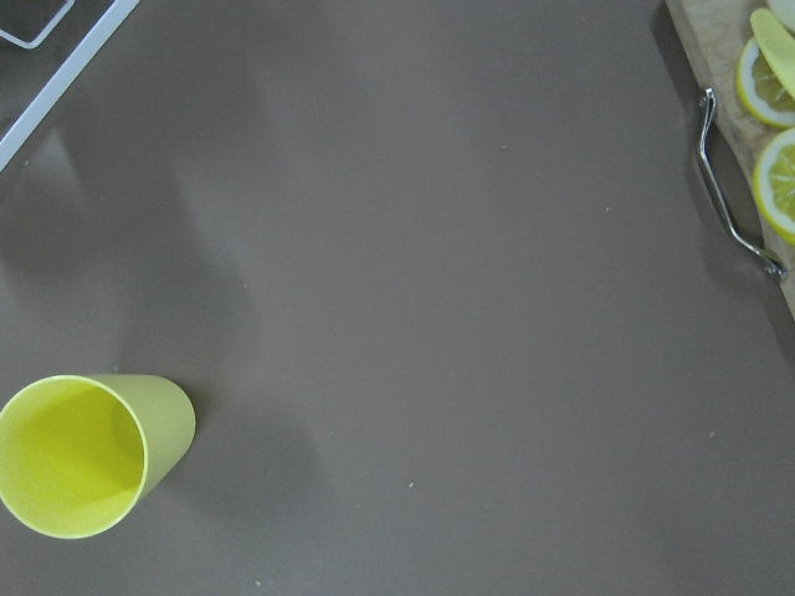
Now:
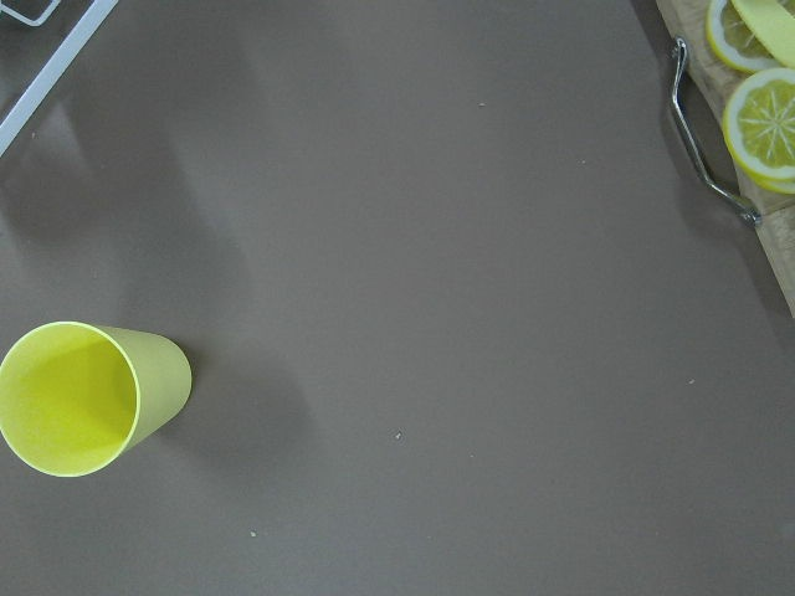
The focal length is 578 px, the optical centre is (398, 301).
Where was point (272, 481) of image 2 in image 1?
[278, 530]
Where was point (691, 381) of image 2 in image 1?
[708, 436]
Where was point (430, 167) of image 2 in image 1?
[448, 209]
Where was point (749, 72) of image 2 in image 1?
[780, 127]
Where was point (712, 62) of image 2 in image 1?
[742, 115]
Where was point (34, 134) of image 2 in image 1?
[28, 161]
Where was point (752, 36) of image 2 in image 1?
[783, 90]
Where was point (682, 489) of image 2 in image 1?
[696, 544]
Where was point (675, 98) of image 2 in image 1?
[702, 151]
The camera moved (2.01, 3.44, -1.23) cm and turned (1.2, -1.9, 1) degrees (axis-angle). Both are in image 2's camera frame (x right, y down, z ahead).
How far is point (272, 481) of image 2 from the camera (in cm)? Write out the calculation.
Same point in image 1: (278, 530)
Lens distortion: small
Without the rotation = (278, 530) rotated by (-1.2, 1.9, -1) degrees = (301, 545)
Disparity in y = 545 - 481 = 64 px
Pixels from centre = 545 - 301 = 244 px
Depth = (focal length * move down - pixels from centre * move ahead) / disparity = (578 * 3.44 - 244 * (-1.23)) / 64 = (1988.32 - (-300.12)) / 64 = 2288.44 / 64 = 35.8 cm
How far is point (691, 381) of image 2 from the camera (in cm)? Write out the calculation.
Same point in image 1: (708, 436)
Lens distortion: small
Without the rotation = (708, 436) rotated by (-1.2, 1.9, -1) degrees = (737, 446)
Disparity in y = 446 - 381 = 65 px
Pixels from centre = 446 - 301 = 145 px
Depth = (focal length * move down - pixels from centre * move ahead) / disparity = (578 * 3.44 - 145 * (-1.23)) / 65 = (1988.32 - (-178.35)) / 65 = 2166.67 / 65 = 33.3 cm
